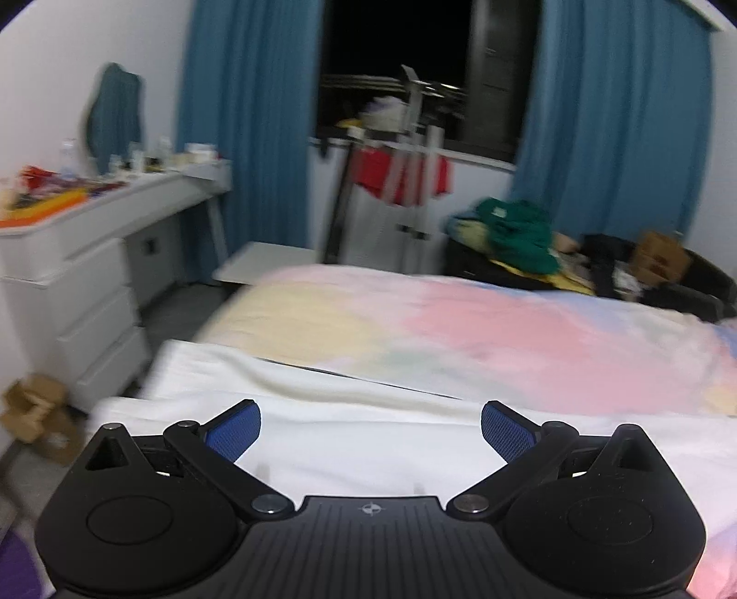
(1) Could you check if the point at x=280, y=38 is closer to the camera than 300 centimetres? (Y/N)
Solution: Y
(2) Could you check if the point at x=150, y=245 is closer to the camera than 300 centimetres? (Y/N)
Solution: Y
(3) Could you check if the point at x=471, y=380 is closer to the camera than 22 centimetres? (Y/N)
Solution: N
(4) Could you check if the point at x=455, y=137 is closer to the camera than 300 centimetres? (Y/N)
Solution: Y
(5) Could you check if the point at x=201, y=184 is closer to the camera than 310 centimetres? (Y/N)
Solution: Y
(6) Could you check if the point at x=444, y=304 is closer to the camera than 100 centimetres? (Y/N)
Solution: Y
